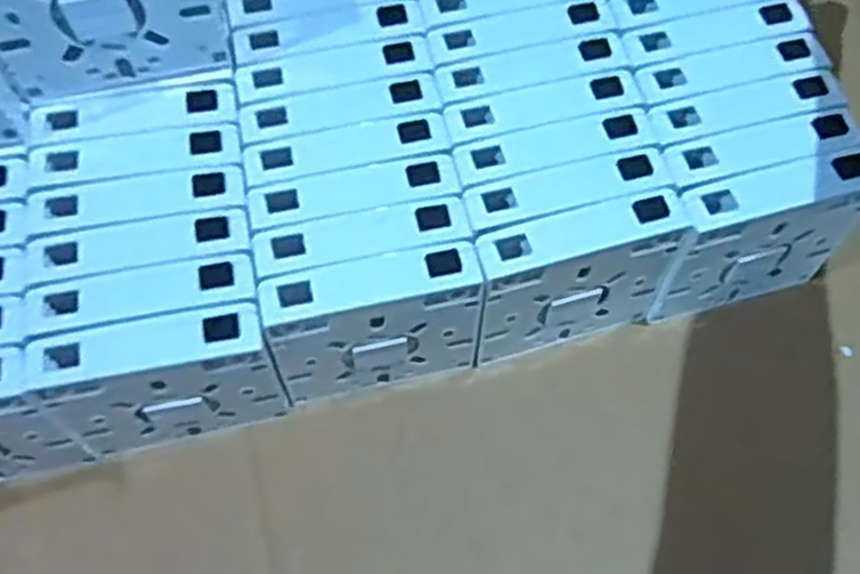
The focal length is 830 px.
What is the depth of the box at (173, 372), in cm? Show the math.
Edges: (38, 404), (266, 349)
Physical span ≈ 9.7 cm
Span in the image = √((266 − 38)² + (404 − 349)²) = 235 px
Distance from the camera = focal length × physical span / span in the image = 830 × 9.7 / 235 = 34.3 cm
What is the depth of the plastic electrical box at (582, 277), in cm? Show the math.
Edges: (485, 299), (685, 243)
Physical span ≈ 9.2 cm
Span in the image = √((685 − 485)² + (299 − 243)²) = 208 px
Distance from the camera = focal length × physical span / span in the image = 830 × 9.2 / 208 = 36.7 cm
